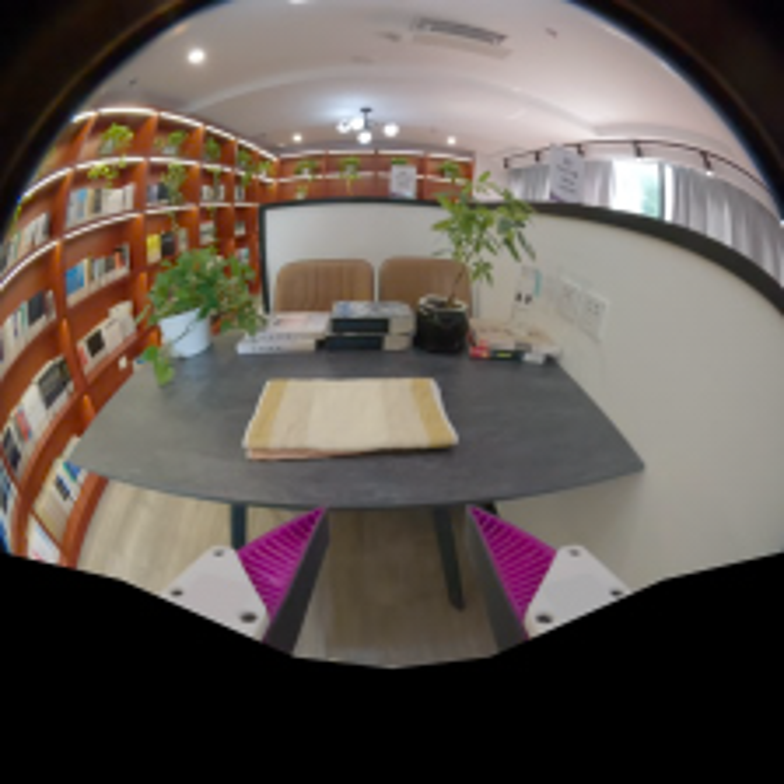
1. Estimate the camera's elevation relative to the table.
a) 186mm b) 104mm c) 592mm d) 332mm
d)
